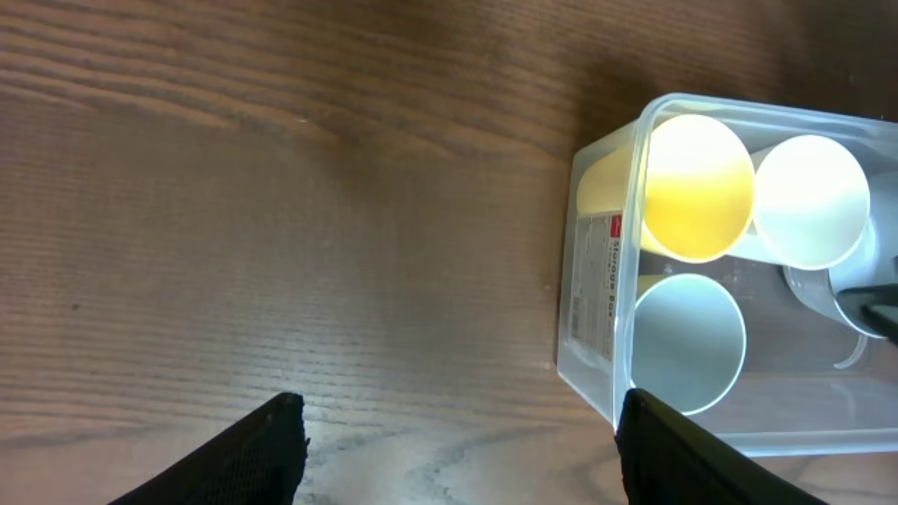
Seen from the wrist camera, the container at pixel <808, 404> is offset from the fingertips by 295 millimeters to the right.
The side of the gripper that the yellow cup at pixel <699, 176> is on is the right.
The axial distance from the jaws to the yellow cup at pixel <699, 176> is 180 millimeters.
Looking down the gripper's axis, the fingertips are behind the container at pixel <808, 404> by 218 millimeters.
The TCP, moving up or down in the tool frame to center on the yellow cup at pixel <699, 176>, needs to go 3 millimeters up.
